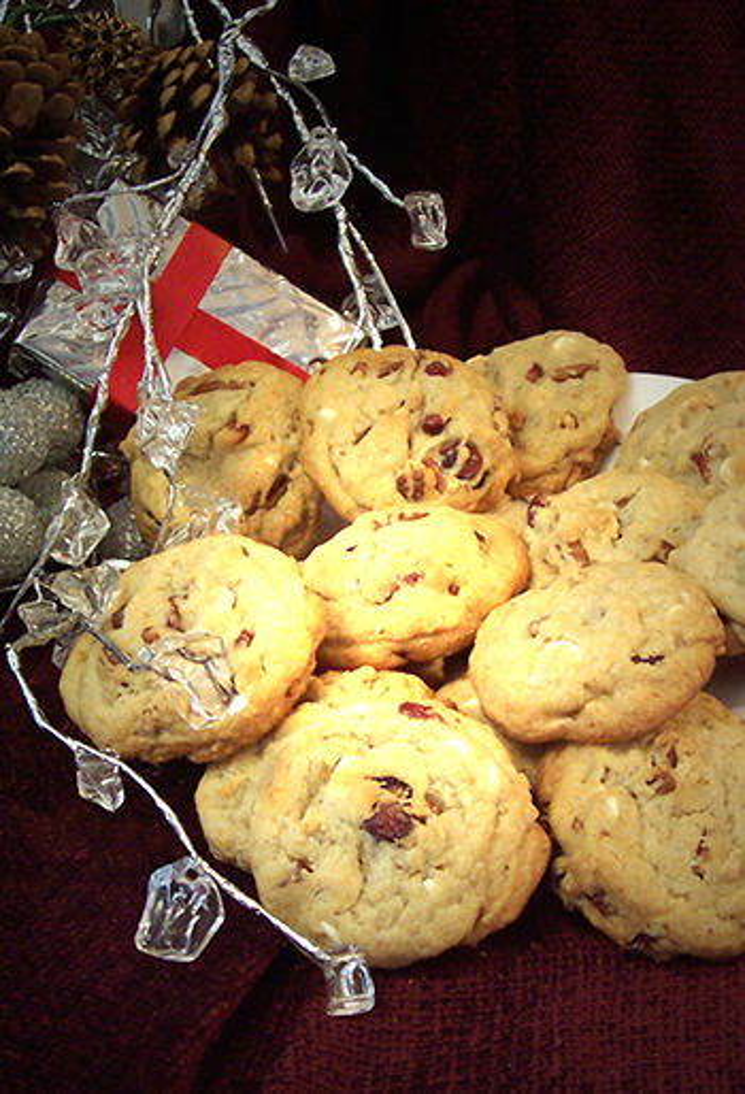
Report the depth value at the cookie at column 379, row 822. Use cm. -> ~37.4 cm
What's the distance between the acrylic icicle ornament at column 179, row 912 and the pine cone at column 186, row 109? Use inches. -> ~8.5 in
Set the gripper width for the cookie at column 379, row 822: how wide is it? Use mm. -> ~76 mm
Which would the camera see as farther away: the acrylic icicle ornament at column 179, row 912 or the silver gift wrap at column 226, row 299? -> the silver gift wrap
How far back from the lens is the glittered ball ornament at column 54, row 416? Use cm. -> ~46.7 cm
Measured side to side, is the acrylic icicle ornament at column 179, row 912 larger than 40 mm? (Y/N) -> N
